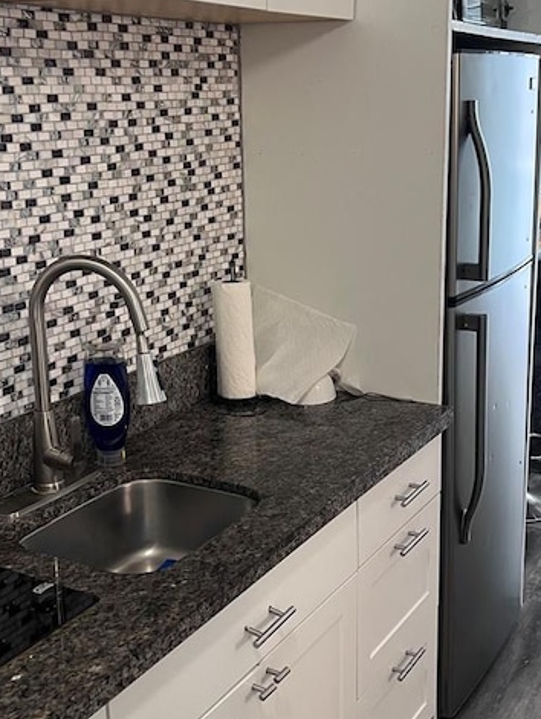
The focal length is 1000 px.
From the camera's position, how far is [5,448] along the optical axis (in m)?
1.92

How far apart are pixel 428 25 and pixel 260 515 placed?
116cm

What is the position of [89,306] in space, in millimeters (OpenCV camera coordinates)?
(-389, -115, 2134)

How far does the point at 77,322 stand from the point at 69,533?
470mm

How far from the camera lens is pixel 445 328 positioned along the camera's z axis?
238 cm

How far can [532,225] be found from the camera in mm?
2885

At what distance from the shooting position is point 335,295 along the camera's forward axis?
2.49m

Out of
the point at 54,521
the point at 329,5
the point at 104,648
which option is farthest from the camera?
the point at 329,5

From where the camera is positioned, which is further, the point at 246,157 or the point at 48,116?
the point at 246,157

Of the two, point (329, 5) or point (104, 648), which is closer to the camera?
point (104, 648)

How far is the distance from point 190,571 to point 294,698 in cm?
42

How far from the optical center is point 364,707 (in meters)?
2.18

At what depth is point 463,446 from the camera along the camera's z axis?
8.24 feet

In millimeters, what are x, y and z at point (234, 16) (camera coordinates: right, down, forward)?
(-79, -750, 2167)

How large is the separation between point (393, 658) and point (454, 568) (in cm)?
34

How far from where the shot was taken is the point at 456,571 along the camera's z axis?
8.37 ft

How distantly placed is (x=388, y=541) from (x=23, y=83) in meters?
1.22

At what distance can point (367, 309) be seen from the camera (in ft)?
8.04

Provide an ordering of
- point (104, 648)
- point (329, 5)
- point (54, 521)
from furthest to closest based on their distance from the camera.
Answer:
1. point (329, 5)
2. point (54, 521)
3. point (104, 648)

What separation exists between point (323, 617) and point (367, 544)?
217mm

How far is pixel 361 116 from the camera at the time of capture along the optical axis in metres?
2.35

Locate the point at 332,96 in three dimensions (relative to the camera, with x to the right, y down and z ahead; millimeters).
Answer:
(148, -630, 2387)
